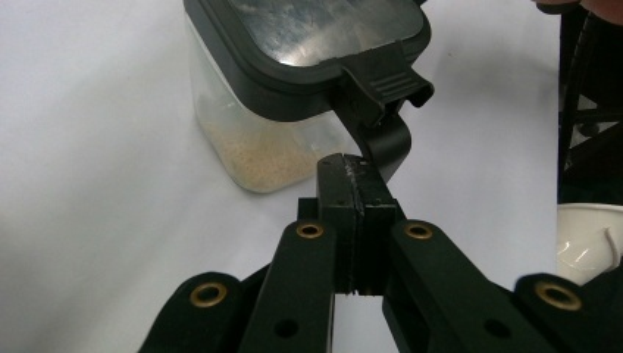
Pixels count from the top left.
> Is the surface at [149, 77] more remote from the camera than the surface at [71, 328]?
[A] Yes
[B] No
A
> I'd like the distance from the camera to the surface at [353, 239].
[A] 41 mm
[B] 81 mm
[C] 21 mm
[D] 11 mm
B
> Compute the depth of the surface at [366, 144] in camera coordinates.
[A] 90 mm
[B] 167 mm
A
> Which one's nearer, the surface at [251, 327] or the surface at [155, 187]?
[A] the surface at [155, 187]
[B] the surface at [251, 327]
B
